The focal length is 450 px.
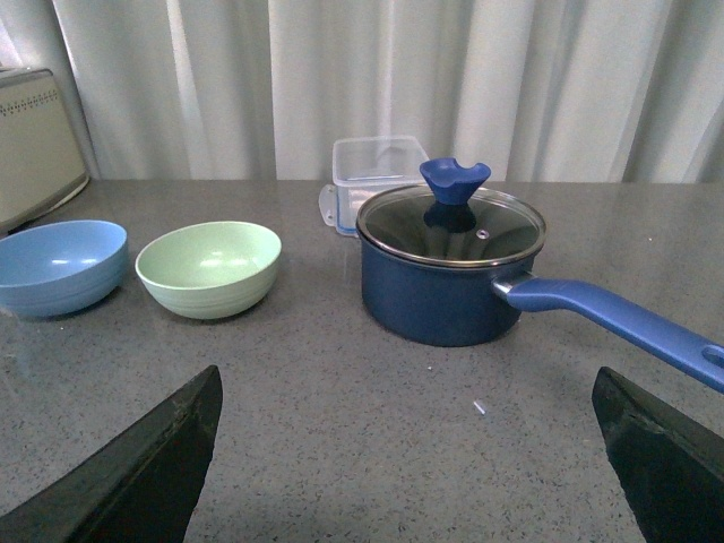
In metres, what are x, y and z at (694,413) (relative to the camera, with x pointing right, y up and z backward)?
(0.248, -0.102, -0.334)

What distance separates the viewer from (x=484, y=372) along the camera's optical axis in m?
0.370

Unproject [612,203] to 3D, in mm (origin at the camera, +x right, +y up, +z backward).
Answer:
(384, 114, -687)

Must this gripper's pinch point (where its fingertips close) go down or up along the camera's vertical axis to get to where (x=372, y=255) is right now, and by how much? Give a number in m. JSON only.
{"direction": "up", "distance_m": 0.042}

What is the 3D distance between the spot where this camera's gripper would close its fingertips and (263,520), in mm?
213

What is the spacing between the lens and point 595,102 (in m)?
0.699

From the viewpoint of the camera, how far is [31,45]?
0.663m

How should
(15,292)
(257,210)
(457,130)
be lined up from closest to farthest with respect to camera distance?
1. (15,292)
2. (257,210)
3. (457,130)

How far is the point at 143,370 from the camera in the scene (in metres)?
0.371

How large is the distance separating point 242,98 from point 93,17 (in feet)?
0.751

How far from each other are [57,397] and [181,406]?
33.9 cm

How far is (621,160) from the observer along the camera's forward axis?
0.750 meters

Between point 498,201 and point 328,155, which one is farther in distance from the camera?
point 328,155

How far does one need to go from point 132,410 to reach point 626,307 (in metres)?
0.352

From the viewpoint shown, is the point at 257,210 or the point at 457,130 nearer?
the point at 257,210

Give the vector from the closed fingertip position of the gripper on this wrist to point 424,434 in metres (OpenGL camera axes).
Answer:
(0.036, -0.089, -0.216)

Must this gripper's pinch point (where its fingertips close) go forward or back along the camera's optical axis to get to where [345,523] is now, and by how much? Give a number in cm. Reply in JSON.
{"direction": "forward", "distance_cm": 16.2}

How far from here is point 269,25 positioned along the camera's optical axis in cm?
64.5

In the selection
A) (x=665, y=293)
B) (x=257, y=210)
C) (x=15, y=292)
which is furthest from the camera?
(x=257, y=210)

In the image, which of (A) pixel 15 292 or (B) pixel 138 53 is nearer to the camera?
(A) pixel 15 292

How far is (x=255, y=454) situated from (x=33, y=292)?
0.847ft

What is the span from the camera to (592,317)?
0.950ft

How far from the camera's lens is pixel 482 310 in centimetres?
37.5

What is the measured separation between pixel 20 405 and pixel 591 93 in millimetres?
805

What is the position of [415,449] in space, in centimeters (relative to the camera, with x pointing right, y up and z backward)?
(3.6, -11.8, -30.6)

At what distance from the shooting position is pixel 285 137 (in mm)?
733

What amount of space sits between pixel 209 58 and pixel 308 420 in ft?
1.929
